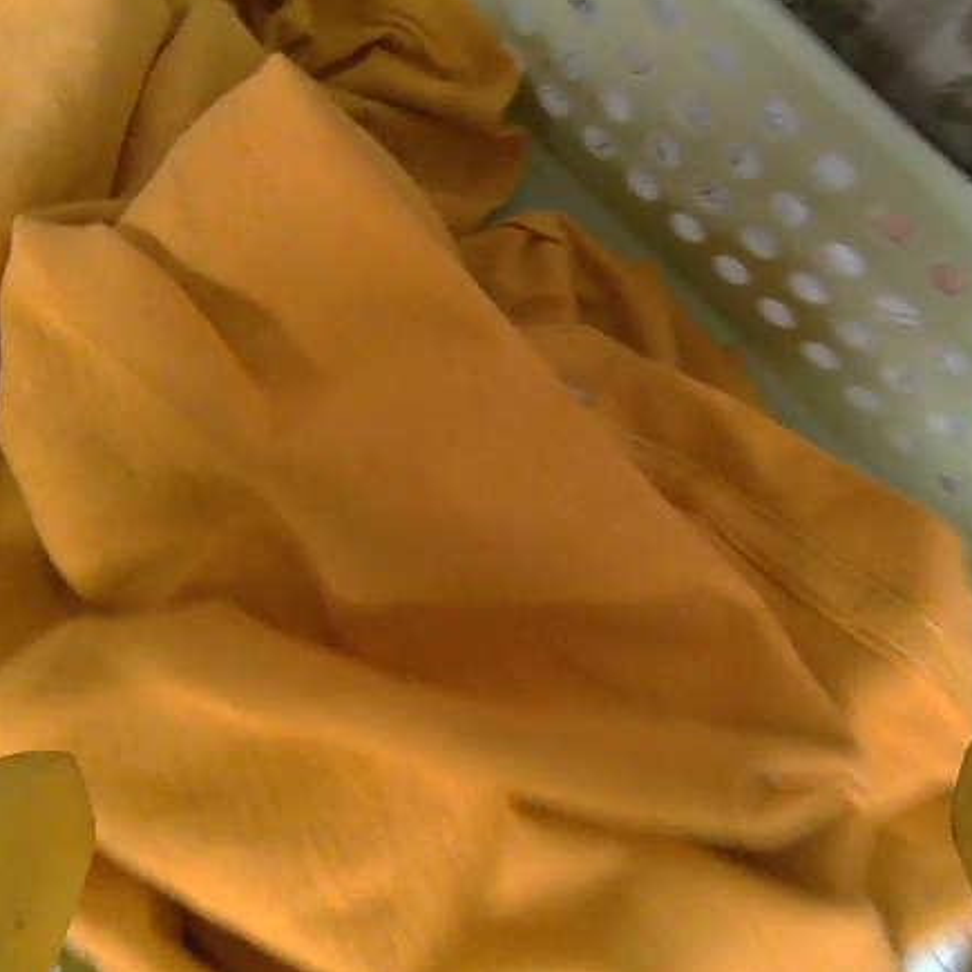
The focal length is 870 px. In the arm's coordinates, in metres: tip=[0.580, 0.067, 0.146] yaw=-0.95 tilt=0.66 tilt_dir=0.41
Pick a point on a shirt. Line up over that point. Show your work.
Shirt: pixel (407, 555)
Where the gripper would land: (505, 769)
Gap right in the image ≈ -0.012 m
Gap up in the image ≈ 0.026 m
Image right, in the arm's axes = (cos(yaw), sin(yaw)) = (cos(-0.95), sin(-0.95)) = (0.582, -0.813)
Image up, in the arm's axes = (-sin(yaw), cos(yaw)) = (0.813, 0.582)
Move = gap right * image right + gap up * image up = -0.012 * (0.582, -0.813) + 0.026 * (0.813, 0.582) = (0.014, 0.025) m
Goal = tip + move = (0.580, 0.067) + (0.014, 0.025) = (0.594, 0.092) m
Length of the move = sqrt(0.014^2 + 0.025^2) = 0.029 m
Lined up before moving (within 0.02 m)? 0.029 >= 0.02, so no
